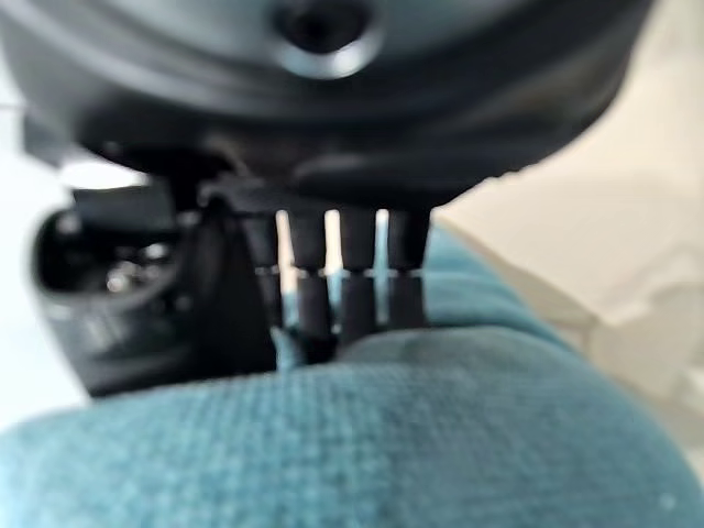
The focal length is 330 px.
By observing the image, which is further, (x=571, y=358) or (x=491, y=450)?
(x=571, y=358)

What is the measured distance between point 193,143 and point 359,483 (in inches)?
2.61

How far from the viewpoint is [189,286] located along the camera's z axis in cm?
6.5

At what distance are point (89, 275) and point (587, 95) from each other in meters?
0.095

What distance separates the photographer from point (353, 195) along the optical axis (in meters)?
0.071

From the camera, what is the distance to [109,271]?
6.5 cm

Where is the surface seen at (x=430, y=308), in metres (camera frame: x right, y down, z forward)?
(0.033, 0.014, 0.138)

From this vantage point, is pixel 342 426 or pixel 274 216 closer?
pixel 342 426

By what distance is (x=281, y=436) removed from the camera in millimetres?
65

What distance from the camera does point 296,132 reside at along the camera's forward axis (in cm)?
5.3

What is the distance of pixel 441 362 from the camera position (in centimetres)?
8.5

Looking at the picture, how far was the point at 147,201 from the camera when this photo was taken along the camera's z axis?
62 millimetres

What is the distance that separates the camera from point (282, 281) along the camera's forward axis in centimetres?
13.7

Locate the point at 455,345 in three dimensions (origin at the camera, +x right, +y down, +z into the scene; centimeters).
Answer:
(3.0, 2.0, 9.6)

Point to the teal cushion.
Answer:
[385, 439]

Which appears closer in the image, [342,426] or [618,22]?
[618,22]

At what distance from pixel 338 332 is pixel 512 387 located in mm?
76

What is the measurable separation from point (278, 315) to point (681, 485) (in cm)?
12.5
